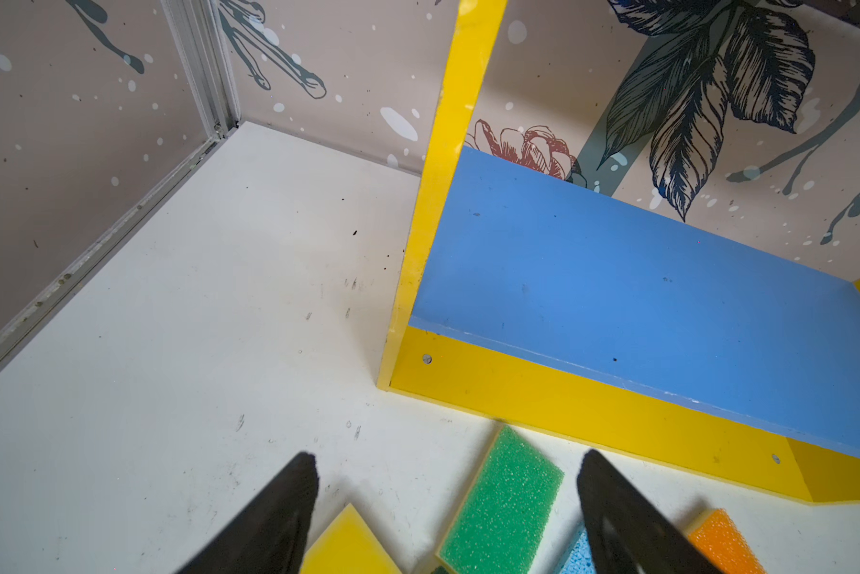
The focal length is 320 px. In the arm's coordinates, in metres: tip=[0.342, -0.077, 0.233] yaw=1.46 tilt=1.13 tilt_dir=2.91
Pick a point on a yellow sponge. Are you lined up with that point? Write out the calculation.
Yellow sponge: at (347, 551)
Spot straight below the gripper: (373, 518)
Error right in the image ≈ -0.019 m
Error up in the image ≈ -0.020 m
Image right, in the arm's axes = (cos(yaw), sin(yaw)) = (cos(1.46), sin(1.46)) = (0.111, 0.994)
Image up, in the arm's axes = (-sin(yaw), cos(yaw)) = (-0.994, 0.111)
Move = error right × image right + error up × image up = -0.019 × (0.111, 0.994) + (-0.020) × (-0.994, 0.111) = (0.018, -0.021) m
New position = tip + move = (0.342, -0.077) + (0.018, -0.021) = (0.360, -0.098) m
Distance to move = √(0.018² + (-0.021)²) = 0.028 m
Lined up (within 0.02 m)? 0.028 ≥ 0.02, so no
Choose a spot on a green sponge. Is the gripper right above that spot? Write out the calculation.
Green sponge: at (493, 537)
Spot straight below the gripper: (373, 518)
Error right in the image ≈ 0.095 m
Error up in the image ≈ -0.014 m
Image right, in the arm's axes = (cos(yaw), sin(yaw)) = (cos(1.46), sin(1.46)) = (0.111, 0.994)
Image up, in the arm's axes = (-sin(yaw), cos(yaw)) = (-0.994, 0.111)
Move = error right × image right + error up × image up = 0.095 × (0.111, 0.994) + (-0.014) × (-0.994, 0.111) = (0.024, 0.093) m
New position = tip + move = (0.342, -0.077) + (0.024, 0.093) = (0.366, 0.016) m
Distance to move = √(0.024² + 0.093²) = 0.096 m
Lined up (within 0.02 m)? 0.096 ≥ 0.02, so no
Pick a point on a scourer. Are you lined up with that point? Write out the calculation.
Scourer: at (716, 537)
Spot straight below the gripper: (373, 518)
Error right in the image ≈ 0.320 m
Error up in the image ≈ -0.016 m
Image right, in the arm's axes = (cos(yaw), sin(yaw)) = (cos(1.46), sin(1.46)) = (0.111, 0.994)
Image up, in the arm's axes = (-sin(yaw), cos(yaw)) = (-0.994, 0.111)
Move = error right × image right + error up × image up = 0.320 × (0.111, 0.994) + (-0.016) × (-0.994, 0.111) = (0.051, 0.316) m
New position = tip + move = (0.342, -0.077) + (0.051, 0.316) = (0.393, 0.239) m
Distance to move = √(0.051² + 0.316²) = 0.320 m
Lined up (within 0.02 m)? 0.320 ≥ 0.02, so no
